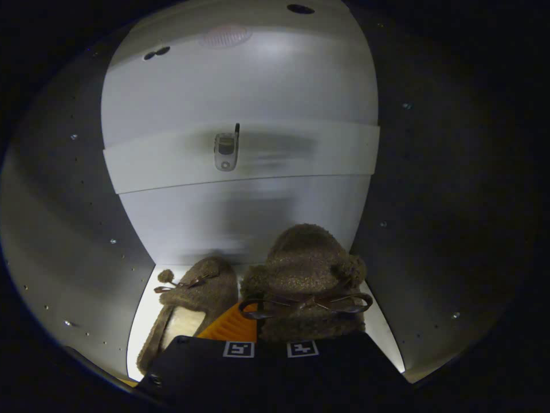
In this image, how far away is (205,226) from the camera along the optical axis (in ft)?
0.773

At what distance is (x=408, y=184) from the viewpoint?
0.477ft

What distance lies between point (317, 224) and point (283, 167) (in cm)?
10.2

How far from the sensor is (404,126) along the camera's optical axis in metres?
0.131

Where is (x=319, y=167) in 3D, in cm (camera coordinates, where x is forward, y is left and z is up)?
(20.5, -5.1, 5.1)

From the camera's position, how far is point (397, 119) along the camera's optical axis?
5.43 inches

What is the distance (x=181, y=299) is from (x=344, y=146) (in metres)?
0.252

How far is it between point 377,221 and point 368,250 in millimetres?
51

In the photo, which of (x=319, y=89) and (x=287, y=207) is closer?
(x=319, y=89)

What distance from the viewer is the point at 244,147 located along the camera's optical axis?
186 mm

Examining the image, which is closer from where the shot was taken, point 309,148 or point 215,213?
point 309,148

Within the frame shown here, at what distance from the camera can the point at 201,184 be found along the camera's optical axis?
20.4cm

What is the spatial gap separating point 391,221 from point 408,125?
0.118m

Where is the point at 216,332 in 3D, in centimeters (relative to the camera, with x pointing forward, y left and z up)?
(8.2, 3.4, -8.4)

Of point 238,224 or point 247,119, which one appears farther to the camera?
point 238,224

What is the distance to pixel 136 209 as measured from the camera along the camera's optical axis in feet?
0.691

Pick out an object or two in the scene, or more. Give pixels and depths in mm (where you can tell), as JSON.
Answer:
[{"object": "white shoe cabinet", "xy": [72, 230]}, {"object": "back wall", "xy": [245, 211], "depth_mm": 229}, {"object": "cabinet floor", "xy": [148, 321], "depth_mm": 162}, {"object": "brown fuzzy slipper", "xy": [192, 297]}, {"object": "white shelf", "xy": [302, 155], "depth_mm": 196}]

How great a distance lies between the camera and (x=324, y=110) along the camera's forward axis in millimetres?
170
